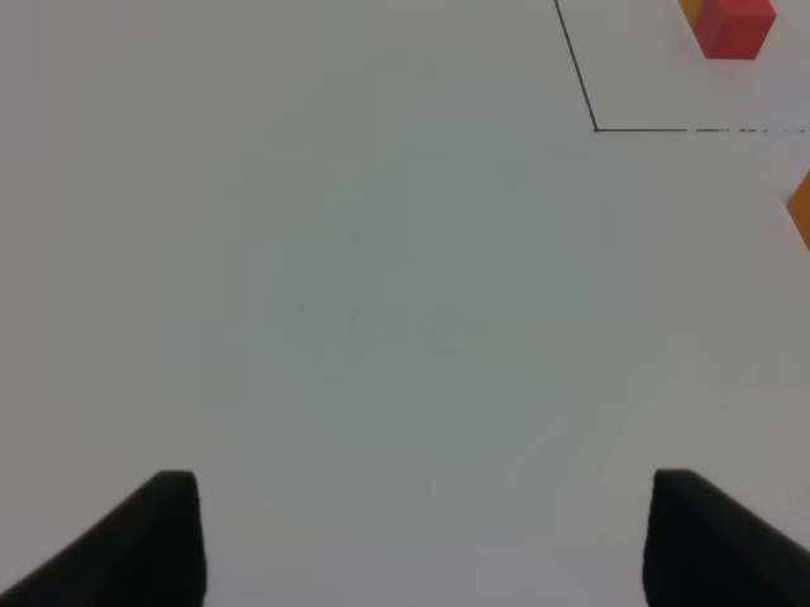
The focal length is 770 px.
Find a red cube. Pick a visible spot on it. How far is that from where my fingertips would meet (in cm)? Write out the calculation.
Where the fingertips would meet: pixel (433, 495), depth ≈ 12.4 cm
Red cube: pixel (732, 28), depth ≈ 59.5 cm
Forward = object depth − fingertip depth = 59.5 − 12.4 = 47.1 cm
Right of the fingertips ≈ 24.2 cm
Down from the fingertips ≈ -24.5 cm
Straight-line distance = √(forward² + right² + down²) = √(47.1² + 24.2² + (-24.5)²) = 58.3 cm
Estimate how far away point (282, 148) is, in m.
0.504
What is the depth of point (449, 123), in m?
0.536
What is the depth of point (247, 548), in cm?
10.7
